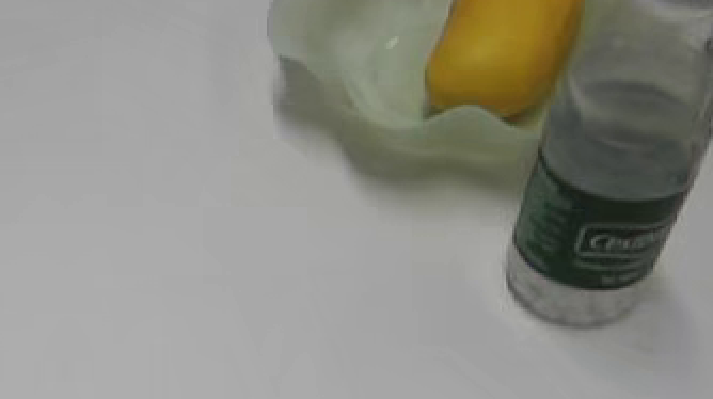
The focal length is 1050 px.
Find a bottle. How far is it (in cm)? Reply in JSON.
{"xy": [630, 122], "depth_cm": 37.7}
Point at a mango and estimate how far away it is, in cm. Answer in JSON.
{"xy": [511, 26], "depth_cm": 51.2}
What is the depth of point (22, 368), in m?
0.436
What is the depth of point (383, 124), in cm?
48.3
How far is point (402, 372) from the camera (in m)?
0.438
